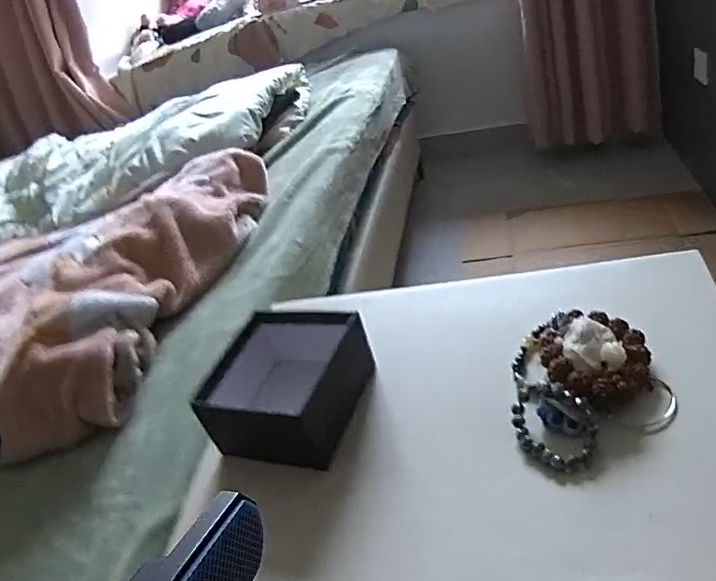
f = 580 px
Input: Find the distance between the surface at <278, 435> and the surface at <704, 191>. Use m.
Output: About 1.445 m
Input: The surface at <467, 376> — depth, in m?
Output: About 0.450 m
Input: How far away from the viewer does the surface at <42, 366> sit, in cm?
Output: About 51.5 cm
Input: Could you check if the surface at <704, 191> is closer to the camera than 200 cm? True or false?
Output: True
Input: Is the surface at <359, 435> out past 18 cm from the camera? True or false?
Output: True
